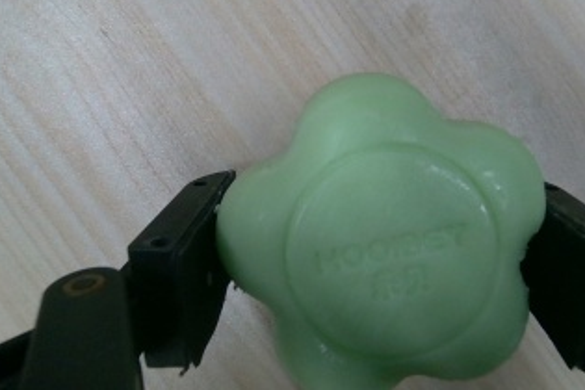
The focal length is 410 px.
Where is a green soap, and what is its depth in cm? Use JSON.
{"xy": [379, 225], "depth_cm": 6.1}
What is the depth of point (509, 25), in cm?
10.5
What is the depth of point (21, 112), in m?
0.10
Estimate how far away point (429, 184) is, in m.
0.06
